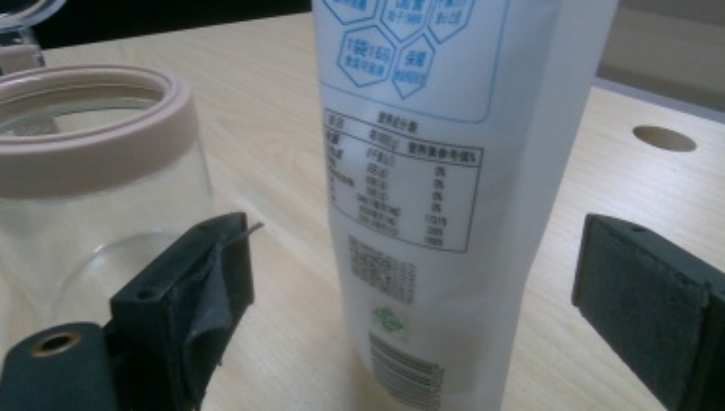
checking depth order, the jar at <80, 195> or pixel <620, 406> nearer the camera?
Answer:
The jar at <80, 195>.
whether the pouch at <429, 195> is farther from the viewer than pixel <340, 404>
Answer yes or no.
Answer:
No.
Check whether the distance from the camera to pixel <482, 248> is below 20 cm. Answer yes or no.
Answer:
Yes.
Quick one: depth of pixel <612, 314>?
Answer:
8.4 cm.
